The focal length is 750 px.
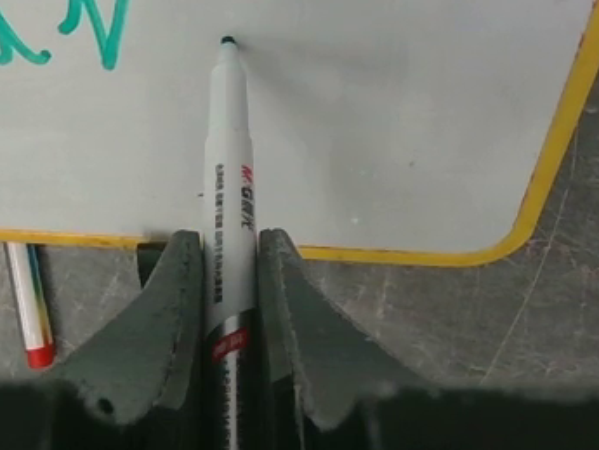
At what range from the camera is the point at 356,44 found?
172mm

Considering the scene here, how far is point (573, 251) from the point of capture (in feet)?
0.881

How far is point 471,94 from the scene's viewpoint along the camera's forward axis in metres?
0.185

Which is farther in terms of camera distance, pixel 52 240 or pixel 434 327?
pixel 434 327

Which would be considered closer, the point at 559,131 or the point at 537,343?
the point at 559,131

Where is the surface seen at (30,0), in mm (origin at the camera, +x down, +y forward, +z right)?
(-52, 166, -63)

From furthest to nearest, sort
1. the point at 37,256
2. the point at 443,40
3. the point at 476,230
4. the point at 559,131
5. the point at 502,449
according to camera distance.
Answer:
the point at 37,256, the point at 476,230, the point at 559,131, the point at 443,40, the point at 502,449

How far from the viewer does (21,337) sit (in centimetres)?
27.2

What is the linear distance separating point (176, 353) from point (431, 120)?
4.82 inches

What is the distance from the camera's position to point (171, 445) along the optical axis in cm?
7.2

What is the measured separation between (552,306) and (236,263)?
173 millimetres

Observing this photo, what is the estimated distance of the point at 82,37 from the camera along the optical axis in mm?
174

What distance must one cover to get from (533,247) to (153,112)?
0.478 ft

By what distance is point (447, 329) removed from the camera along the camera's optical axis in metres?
0.272

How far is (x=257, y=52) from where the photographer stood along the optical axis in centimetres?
17.6

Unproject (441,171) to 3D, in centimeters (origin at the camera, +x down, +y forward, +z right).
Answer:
(-1.5, 20.8, 3.8)

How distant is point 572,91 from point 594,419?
0.162m

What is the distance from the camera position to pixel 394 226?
0.749 feet

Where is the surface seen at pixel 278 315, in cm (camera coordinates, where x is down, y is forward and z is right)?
(1.2, 10.2, -0.3)

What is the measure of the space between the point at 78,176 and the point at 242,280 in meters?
0.108

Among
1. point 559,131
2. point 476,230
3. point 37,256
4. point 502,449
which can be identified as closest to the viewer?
point 502,449

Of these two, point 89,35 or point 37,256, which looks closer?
point 89,35

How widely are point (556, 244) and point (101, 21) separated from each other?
0.175 m
